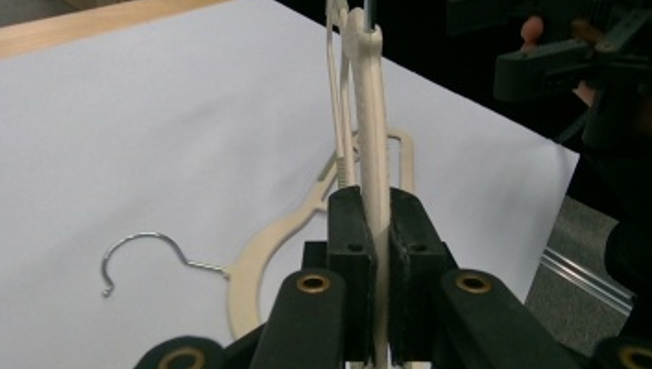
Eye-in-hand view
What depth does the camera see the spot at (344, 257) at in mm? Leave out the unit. 78
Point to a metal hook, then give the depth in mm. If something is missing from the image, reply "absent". (144, 235), 275 millimetres
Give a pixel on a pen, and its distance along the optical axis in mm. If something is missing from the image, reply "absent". absent
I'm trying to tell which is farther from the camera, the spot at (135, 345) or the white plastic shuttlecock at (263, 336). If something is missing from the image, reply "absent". absent
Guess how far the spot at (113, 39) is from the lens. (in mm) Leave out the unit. 442
